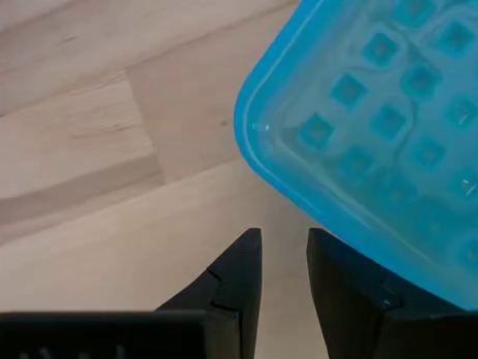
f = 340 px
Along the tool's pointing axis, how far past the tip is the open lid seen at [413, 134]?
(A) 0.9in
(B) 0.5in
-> (A) 0.9in
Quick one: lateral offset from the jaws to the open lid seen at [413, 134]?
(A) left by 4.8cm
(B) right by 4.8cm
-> (B) right by 4.8cm
